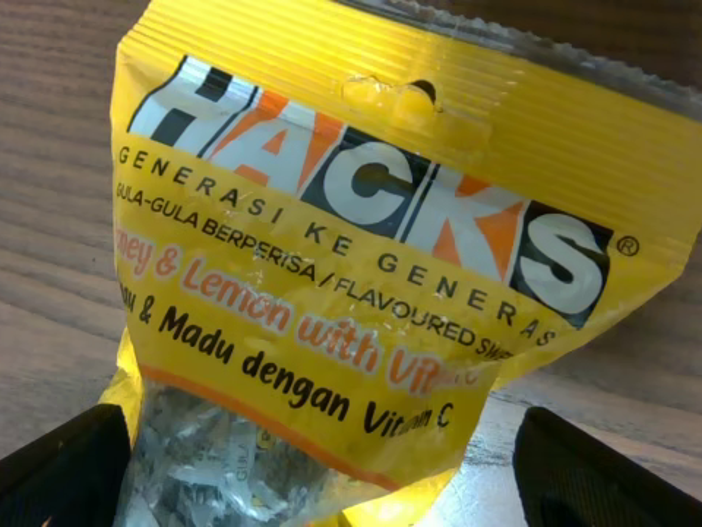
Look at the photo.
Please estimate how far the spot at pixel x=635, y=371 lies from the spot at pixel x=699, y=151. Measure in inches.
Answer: 2.1 inches.
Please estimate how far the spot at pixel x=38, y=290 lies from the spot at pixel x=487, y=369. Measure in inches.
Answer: 4.6 inches.
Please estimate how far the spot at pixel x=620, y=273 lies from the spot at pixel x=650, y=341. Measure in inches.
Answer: 1.6 inches.
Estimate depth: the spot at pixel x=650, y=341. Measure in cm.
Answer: 11.1 centimeters.
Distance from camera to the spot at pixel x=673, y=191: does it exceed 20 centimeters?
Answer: No.
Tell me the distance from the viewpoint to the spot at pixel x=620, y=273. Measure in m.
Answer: 0.082 meters.
